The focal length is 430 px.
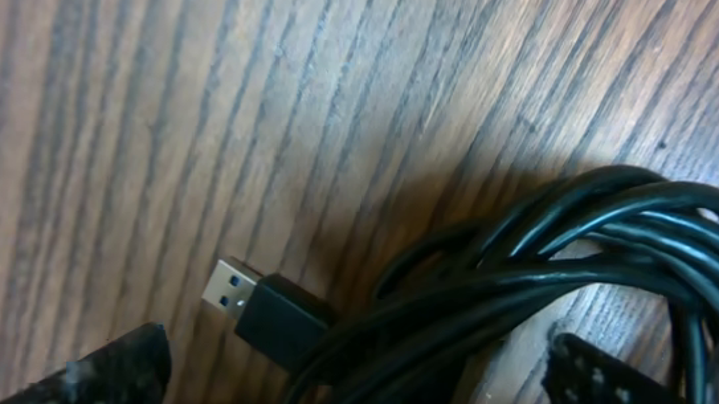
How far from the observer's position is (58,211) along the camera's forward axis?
114 mm

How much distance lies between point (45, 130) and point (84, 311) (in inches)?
1.94

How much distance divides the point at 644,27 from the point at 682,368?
8.3cm

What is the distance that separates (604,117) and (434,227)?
0.048 m

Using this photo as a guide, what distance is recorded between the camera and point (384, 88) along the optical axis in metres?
0.104

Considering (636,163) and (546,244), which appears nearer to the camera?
(546,244)

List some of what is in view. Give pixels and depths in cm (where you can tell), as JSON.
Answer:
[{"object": "cables", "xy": [535, 292]}, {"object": "USB plug", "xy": [233, 292], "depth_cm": 11.0}]

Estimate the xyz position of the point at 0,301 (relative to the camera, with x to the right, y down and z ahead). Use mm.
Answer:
(-99, 27, 119)

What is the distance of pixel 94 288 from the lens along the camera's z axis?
0.381 feet

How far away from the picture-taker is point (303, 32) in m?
0.104

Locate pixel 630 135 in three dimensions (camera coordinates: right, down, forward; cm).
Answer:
(6.4, -1.6, 10.0)

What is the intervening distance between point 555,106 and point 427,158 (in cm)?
3.3

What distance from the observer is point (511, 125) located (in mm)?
102

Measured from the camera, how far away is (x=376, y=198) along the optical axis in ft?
0.351

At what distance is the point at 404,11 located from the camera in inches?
3.99

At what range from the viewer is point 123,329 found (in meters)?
0.117

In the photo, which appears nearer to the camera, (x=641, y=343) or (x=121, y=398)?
(x=121, y=398)
